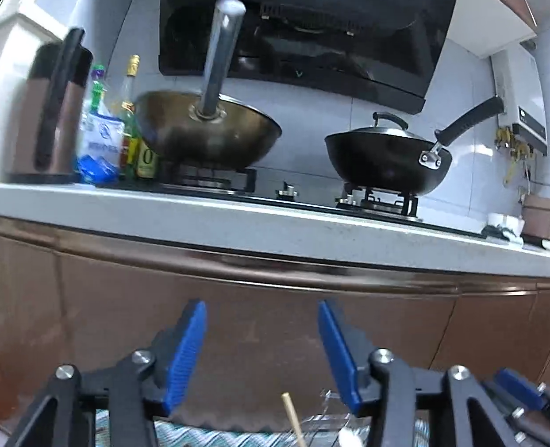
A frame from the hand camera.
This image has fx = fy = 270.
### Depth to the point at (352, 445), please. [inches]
8.0

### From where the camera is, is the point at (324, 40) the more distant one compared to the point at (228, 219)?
Yes.

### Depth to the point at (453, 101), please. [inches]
34.4

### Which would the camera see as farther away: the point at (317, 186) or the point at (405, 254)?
point at (317, 186)

